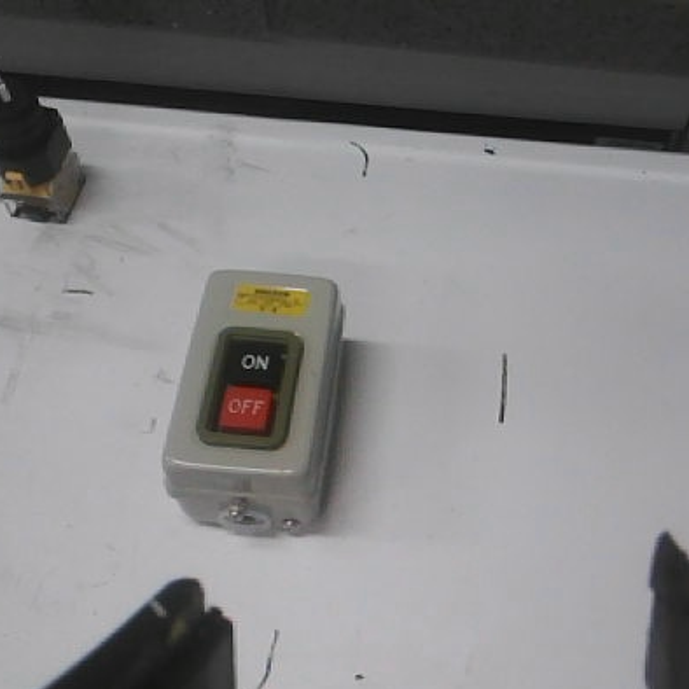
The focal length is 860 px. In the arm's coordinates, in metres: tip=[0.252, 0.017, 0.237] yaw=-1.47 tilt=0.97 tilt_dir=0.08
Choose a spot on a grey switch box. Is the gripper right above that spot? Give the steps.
Grey switch box: at (257, 394)
Going straight down, the gripper lands: below the image
Offset right in the image ≈ -0.062 m
Offset up in the image ≈ 0.147 m
Image right, in the arm's axes = (cos(yaw), sin(yaw)) = (cos(-1.47), sin(-1.47)) = (0.101, -0.995)
Image up, in the arm's axes = (-sin(yaw), cos(yaw)) = (0.995, 0.101)
Move = offset right × image right + offset up × image up = -0.062 × (0.101, -0.995) + 0.147 × (0.995, 0.101) = (0.140, 0.077) m
New position = tip + move = (0.252, 0.017) + (0.140, 0.077) = (0.392, 0.094) m
Length of the move = √(0.140² + 0.077²) = 0.160 m
Lined up (within 0.02 m)? 0.160 ≥ 0.02, so no
